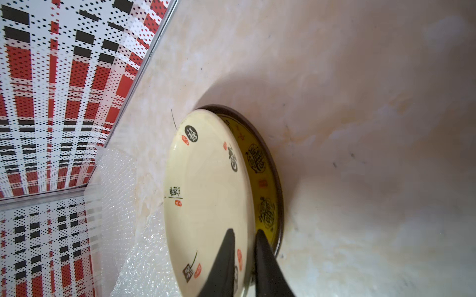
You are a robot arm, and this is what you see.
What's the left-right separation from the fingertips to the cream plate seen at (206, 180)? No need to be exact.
left: 3 centimetres
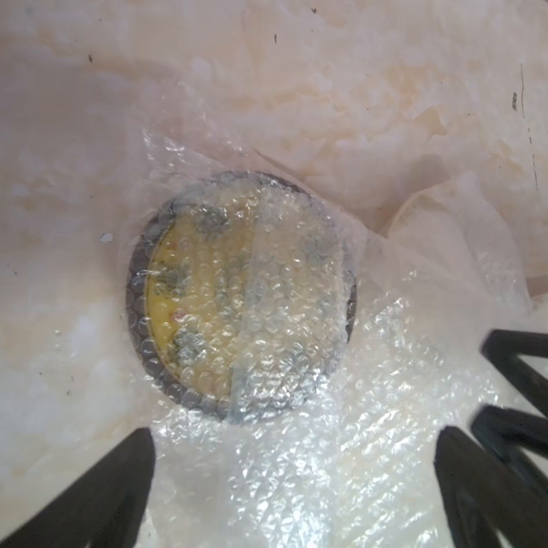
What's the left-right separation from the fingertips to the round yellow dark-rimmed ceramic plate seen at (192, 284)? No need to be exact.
left: 7 centimetres
